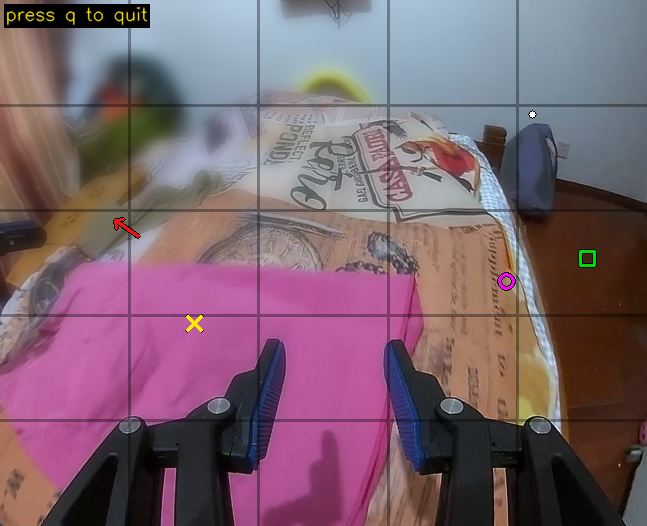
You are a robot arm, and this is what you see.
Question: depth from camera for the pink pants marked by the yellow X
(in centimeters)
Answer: 22.8

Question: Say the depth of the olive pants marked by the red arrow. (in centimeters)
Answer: 51.9

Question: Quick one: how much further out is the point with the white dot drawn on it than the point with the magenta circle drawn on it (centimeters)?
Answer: 81.1

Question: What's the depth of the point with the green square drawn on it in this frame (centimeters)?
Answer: 95.1

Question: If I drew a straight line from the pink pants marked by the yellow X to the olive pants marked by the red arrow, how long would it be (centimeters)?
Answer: 45.8

